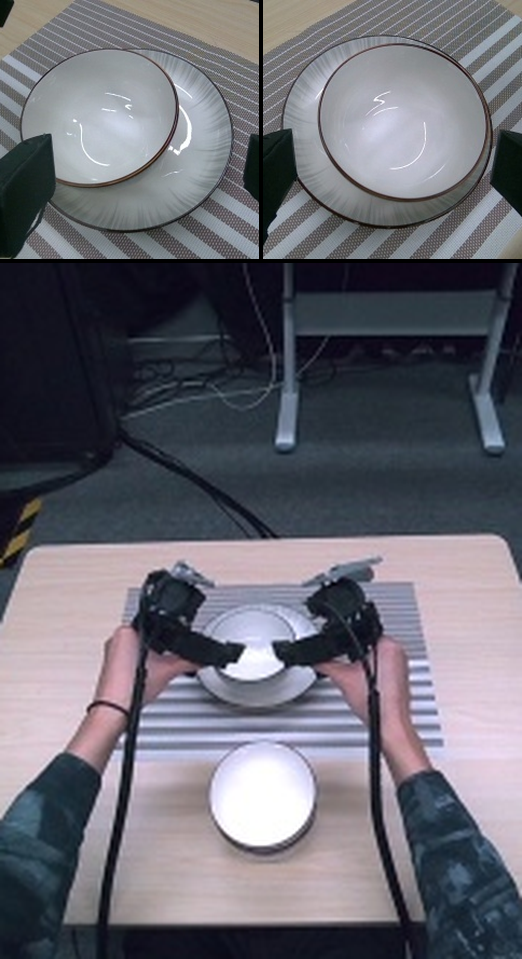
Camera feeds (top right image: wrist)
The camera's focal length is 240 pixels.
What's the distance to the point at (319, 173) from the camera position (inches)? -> About 7.7 inches.
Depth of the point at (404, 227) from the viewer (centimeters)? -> The point at (404, 227) sits about 17.1 centimeters away.
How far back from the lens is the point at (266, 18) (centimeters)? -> Roughly 27.8 centimeters.
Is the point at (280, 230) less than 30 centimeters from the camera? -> Yes
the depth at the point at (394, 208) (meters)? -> Somewhere near 0.191 meters.
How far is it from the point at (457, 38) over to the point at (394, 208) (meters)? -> About 0.216 meters.
